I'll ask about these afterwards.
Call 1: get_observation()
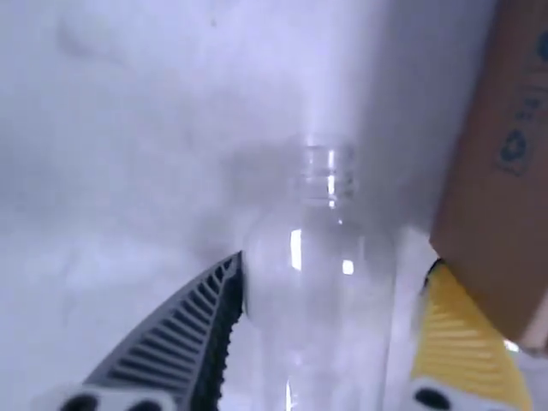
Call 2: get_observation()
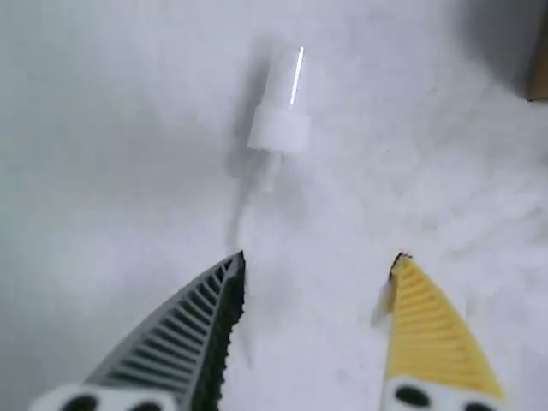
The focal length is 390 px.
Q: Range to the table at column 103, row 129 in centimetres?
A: 16.7 cm.
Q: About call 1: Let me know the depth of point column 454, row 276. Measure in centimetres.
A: 10.6 cm.
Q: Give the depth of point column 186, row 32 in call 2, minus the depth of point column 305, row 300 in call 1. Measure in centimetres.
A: 3.4 cm.
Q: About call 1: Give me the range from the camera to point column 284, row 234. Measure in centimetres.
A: 12.0 cm.
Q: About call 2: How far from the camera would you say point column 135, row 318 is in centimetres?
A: 17.9 cm.
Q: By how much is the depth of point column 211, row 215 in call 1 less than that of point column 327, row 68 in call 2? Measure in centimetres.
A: 3.5 cm.
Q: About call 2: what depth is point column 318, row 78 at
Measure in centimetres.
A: 16.1 cm.
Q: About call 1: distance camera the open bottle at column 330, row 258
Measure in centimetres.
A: 12.2 cm.
